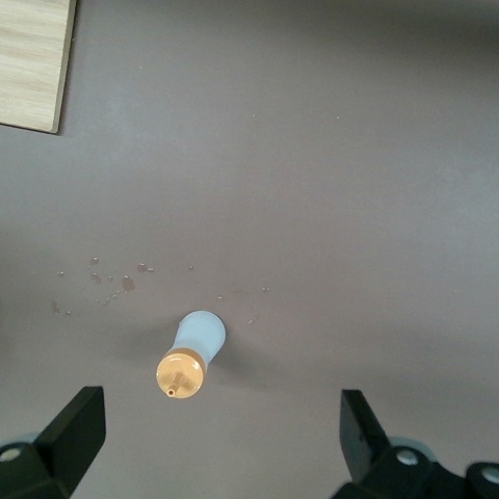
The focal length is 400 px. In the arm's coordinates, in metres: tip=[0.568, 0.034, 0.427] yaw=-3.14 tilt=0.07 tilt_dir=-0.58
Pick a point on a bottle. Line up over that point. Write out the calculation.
Bottle: pixel (202, 333)
Going straight down, the gripper lands at: (258, 268)
Error right in the picture: about -0.075 m
Error up in the picture: about -0.078 m
Picture right, in the arm's axes = (cos(yaw), sin(yaw)) = (cos(-3.14), sin(-3.14)) = (-1.000, -0.002)
Picture up, in the arm's axes = (-sin(yaw), cos(yaw)) = (0.002, -1.000)
Move = error right * picture right + error up * picture up = -0.075 * (-1.000, -0.002) + (-0.078) * (0.002, -1.000) = (0.075, 0.078) m
Target = tip + move = (0.568, 0.034) + (0.075, 0.078) = (0.643, 0.112) m
Length of the move = sqrt(0.075^2 + 0.078^2) = 0.108 m
Lined up already (within 0.02 m)? 0.108 >= 0.02, so no
